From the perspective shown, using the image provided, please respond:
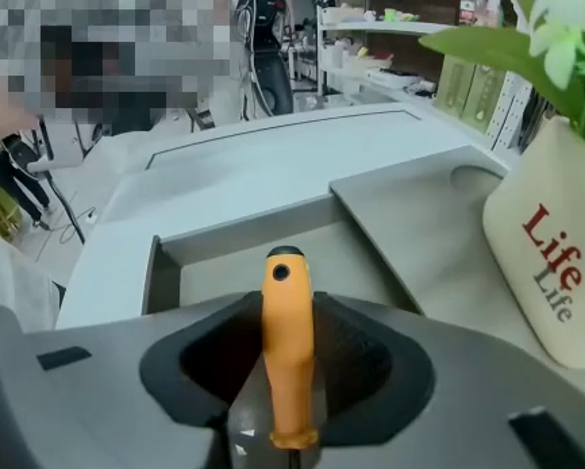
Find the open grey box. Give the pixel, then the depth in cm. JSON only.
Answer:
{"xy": [208, 256], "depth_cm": 15.6}

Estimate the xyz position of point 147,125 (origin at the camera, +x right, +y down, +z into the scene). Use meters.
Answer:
(-0.136, -0.096, 0.147)

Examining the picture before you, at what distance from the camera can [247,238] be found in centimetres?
15.5

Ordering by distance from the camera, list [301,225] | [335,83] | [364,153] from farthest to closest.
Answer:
1. [335,83]
2. [364,153]
3. [301,225]

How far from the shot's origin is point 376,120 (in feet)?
1.053

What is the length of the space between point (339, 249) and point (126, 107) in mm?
216

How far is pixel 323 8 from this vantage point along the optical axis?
1090 mm

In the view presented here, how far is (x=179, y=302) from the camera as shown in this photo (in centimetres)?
13.8

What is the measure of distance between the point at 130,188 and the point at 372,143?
349 mm

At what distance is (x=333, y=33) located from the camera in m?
1.510

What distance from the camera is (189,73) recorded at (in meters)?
0.106

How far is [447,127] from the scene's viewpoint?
300mm

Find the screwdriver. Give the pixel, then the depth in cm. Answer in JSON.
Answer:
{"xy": [287, 350], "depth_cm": 10.3}

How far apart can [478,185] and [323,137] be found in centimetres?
22.1

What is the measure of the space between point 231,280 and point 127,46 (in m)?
0.173

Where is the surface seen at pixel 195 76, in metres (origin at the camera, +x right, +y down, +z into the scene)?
(-0.071, -0.110, 0.110)

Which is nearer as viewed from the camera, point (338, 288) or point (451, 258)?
point (451, 258)

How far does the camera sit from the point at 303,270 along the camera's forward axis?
0.111 meters

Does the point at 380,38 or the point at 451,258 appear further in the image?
the point at 380,38
